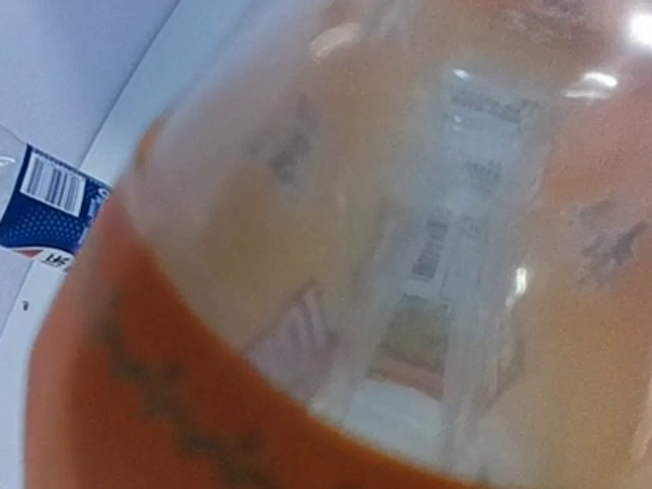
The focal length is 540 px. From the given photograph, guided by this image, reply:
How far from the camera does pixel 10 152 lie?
0.744 feet

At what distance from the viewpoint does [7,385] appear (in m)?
0.538

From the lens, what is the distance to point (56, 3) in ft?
1.669

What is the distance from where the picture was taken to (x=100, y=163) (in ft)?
1.798

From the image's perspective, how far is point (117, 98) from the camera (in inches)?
23.29

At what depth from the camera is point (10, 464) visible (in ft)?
1.530

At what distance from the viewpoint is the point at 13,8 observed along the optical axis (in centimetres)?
48.2
